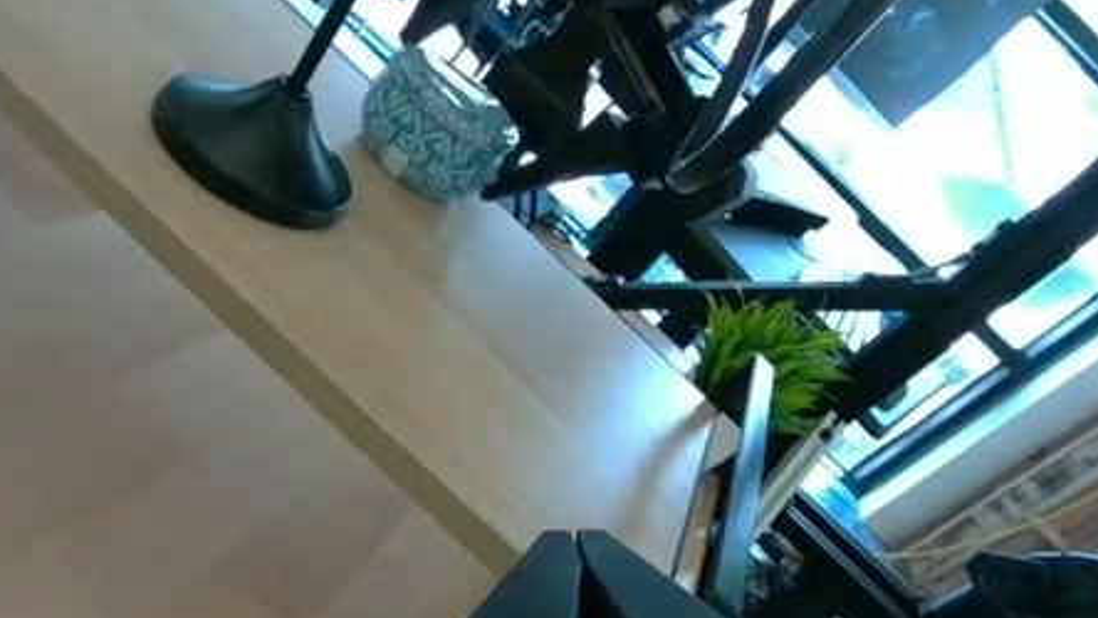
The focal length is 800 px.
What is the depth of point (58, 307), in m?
0.375
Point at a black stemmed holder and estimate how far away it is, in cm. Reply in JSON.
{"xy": [236, 129], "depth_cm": 24.9}
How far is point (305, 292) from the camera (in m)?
0.244
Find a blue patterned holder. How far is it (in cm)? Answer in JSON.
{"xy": [434, 124], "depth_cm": 31.5}
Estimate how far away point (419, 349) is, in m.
0.262
